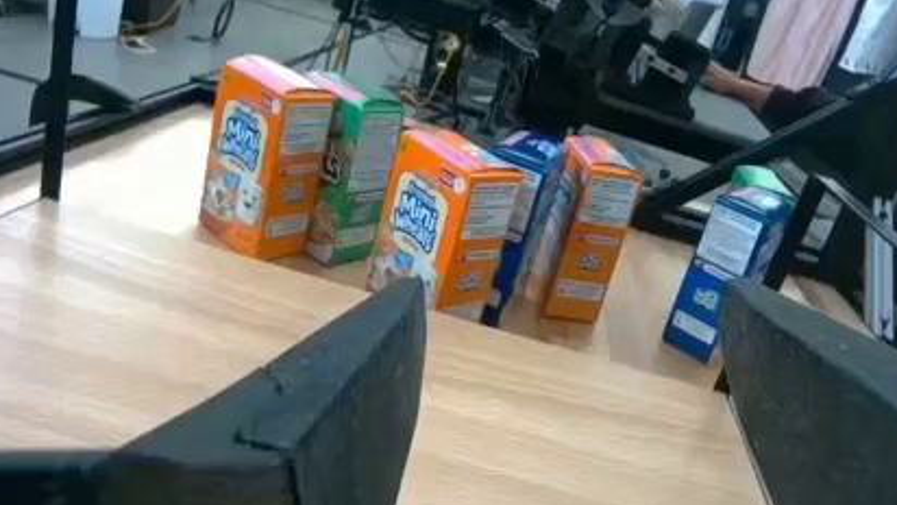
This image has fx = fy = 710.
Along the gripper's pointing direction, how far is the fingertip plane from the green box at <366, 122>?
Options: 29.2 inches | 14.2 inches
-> 14.2 inches
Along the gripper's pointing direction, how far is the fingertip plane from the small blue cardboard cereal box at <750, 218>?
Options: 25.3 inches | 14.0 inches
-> 14.0 inches
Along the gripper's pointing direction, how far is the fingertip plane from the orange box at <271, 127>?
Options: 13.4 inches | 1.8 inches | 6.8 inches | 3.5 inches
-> 13.4 inches
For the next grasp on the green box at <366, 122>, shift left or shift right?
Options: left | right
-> left
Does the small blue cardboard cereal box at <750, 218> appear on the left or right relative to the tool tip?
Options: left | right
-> right
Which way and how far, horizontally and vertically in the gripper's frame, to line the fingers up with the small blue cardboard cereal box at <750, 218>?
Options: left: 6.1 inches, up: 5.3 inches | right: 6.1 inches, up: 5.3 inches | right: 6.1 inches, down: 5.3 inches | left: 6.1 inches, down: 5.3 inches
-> right: 6.1 inches, down: 5.3 inches
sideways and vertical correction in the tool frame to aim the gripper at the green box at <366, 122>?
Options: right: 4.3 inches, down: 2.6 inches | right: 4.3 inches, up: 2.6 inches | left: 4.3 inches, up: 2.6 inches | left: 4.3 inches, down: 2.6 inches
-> left: 4.3 inches, down: 2.6 inches
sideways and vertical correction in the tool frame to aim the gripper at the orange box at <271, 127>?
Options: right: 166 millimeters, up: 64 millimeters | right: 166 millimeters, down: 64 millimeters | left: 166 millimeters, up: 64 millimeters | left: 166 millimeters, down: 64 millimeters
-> left: 166 millimeters, down: 64 millimeters
